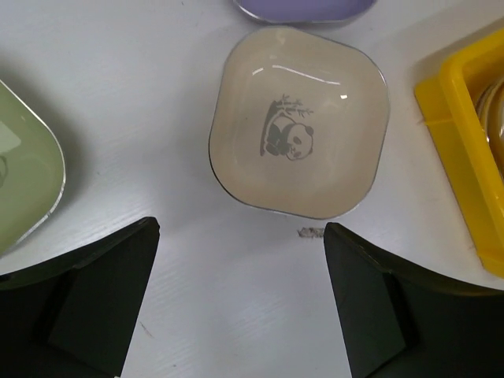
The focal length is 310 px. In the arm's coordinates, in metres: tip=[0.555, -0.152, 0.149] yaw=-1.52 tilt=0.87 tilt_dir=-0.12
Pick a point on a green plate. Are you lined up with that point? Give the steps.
Green plate: pixel (24, 174)
Going straight down, the gripper lands at: (216, 206)
Error right in the image: about -0.151 m
Error up in the image: about 0.026 m
Image right, in the arm's axes = (cos(yaw), sin(yaw)) = (cos(-1.52), sin(-1.52)) = (0.051, -0.999)
Image up, in the arm's axes = (-sin(yaw), cos(yaw)) = (0.999, 0.051)
Move = error right * image right + error up * image up = -0.151 * (0.051, -0.999) + 0.026 * (0.999, 0.051) = (0.018, 0.152) m
New position = tip + move = (0.555, -0.152) + (0.018, 0.152) = (0.573, 0.000) m
Distance to move = sqrt(0.018^2 + 0.152^2) = 0.153 m
Lined up (within 0.02 m)? 0.153 >= 0.02, so no
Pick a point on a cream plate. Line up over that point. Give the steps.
Cream plate: pixel (299, 130)
Going straight down, the gripper lands at: (216, 206)
Error right in the image: about 0.075 m
Error up in the image: about 0.068 m
Image right, in the arm's axes = (cos(yaw), sin(yaw)) = (cos(-1.52), sin(-1.52)) = (0.051, -0.999)
Image up, in the arm's axes = (-sin(yaw), cos(yaw)) = (0.999, 0.051)
Move = error right * image right + error up * image up = 0.075 * (0.051, -0.999) + 0.068 * (0.999, 0.051) = (0.072, -0.071) m
New position = tip + move = (0.555, -0.152) + (0.072, -0.071) = (0.627, -0.223) m
Distance to move = sqrt(0.072^2 + (-0.071)^2) = 0.101 m
Lined up to begin with (within 0.02 m)? 0.101 >= 0.02, so no
